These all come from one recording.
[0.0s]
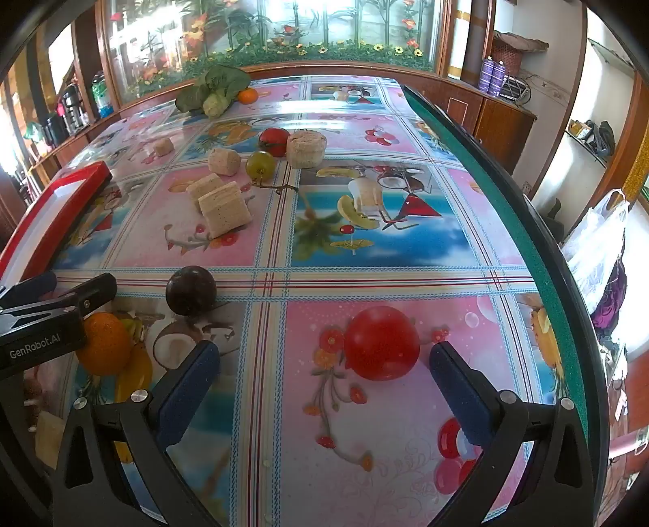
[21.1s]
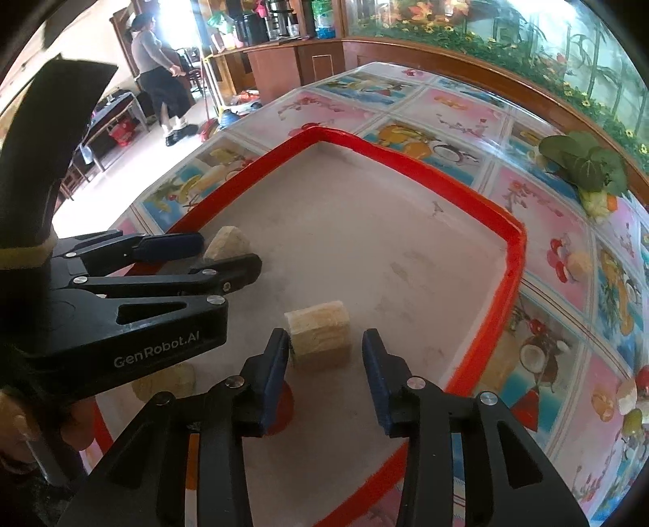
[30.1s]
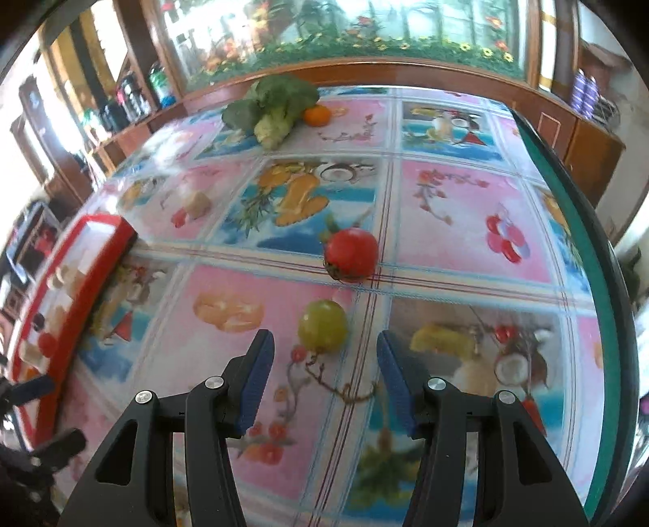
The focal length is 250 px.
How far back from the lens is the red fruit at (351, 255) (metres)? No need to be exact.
~0.13 m
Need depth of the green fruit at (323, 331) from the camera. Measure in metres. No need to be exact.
~0.11 m
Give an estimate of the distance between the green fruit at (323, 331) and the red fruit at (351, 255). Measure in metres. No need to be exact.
~0.04 m
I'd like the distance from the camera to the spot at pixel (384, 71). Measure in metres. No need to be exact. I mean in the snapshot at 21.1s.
~0.34 m
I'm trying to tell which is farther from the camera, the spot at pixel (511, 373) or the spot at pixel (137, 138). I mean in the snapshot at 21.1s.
the spot at pixel (137, 138)
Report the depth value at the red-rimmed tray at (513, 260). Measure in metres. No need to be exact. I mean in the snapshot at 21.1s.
~0.12 m
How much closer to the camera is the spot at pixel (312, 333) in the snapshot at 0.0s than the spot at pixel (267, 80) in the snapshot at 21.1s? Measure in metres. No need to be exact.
1.05 m
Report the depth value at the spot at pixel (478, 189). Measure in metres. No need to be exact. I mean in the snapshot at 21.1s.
~0.18 m
